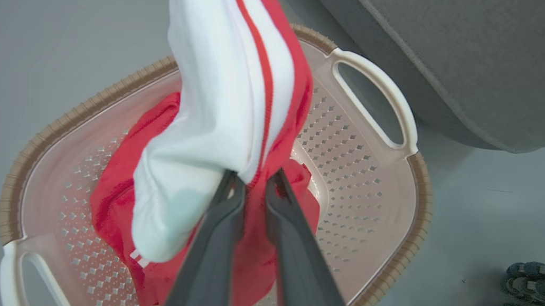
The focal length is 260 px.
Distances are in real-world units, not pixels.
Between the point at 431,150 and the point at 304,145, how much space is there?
23.9 centimetres

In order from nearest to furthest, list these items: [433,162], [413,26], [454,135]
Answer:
1. [413,26]
2. [454,135]
3. [433,162]

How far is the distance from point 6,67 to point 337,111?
453mm

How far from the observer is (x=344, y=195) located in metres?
0.34

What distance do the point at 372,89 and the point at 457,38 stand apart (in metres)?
0.18

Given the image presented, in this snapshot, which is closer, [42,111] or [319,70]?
[319,70]

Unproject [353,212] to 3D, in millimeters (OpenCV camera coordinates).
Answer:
(97, 72, 322)

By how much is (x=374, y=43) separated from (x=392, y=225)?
23.5 cm

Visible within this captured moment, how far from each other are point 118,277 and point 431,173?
0.46 m

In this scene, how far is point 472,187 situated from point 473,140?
6.88 inches

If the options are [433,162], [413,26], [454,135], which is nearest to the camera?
[413,26]

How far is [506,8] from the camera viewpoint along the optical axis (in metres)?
0.23

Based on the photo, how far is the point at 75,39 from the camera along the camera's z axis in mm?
353

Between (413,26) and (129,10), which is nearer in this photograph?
(413,26)

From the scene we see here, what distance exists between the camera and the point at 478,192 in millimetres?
454

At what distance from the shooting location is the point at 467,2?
247 millimetres

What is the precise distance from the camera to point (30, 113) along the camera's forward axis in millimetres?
314

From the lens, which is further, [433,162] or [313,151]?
[433,162]

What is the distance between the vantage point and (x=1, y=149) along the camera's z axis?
295mm

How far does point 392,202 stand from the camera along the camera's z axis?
0.27 meters

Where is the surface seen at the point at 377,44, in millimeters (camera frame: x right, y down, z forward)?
(137, -143, 351)

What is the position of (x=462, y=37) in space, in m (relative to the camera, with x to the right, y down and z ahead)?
(0.187, -0.114, 0.266)

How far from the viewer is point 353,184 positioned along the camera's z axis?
320mm
